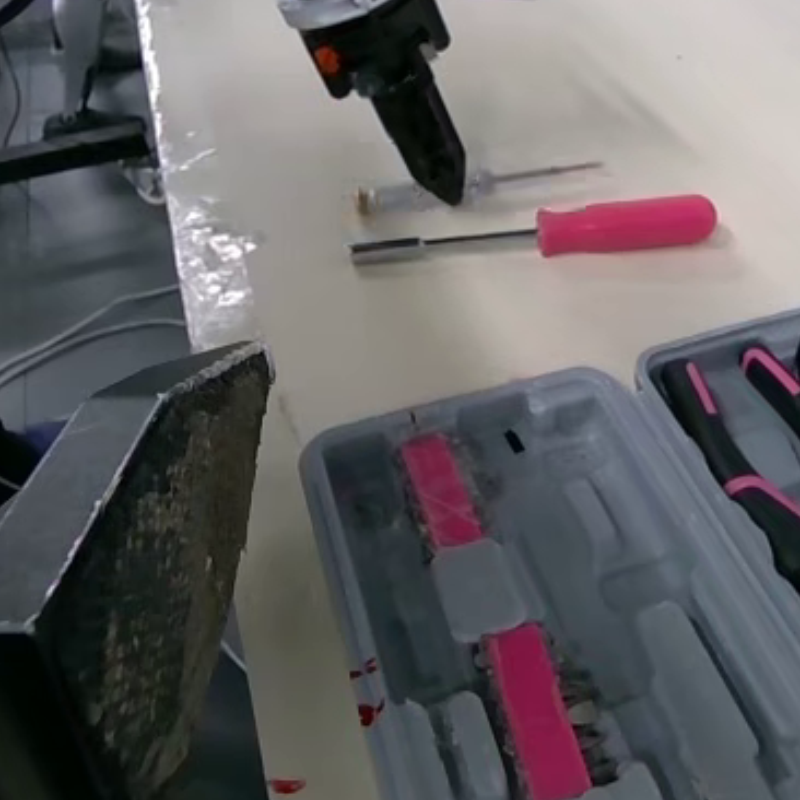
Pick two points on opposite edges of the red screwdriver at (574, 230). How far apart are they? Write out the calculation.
Actual size ~ 16.7 cm
Edge pixels: (350, 253), (715, 217)
Size in pixels = sqrt((715 - 350)**2 + (253 - 217)**2) = 367 px
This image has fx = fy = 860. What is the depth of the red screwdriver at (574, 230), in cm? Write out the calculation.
Depth = focal length * actual size / size in pixels = 860 * 16.7 / 367 = 39.1 cm
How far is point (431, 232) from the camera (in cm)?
40.9
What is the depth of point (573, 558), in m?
0.273
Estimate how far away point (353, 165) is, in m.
0.452
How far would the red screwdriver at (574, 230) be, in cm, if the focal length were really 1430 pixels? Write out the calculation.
Depth = focal length * actual size / size in pixels = 1430 * 16.7 / 367 = 65.1 cm
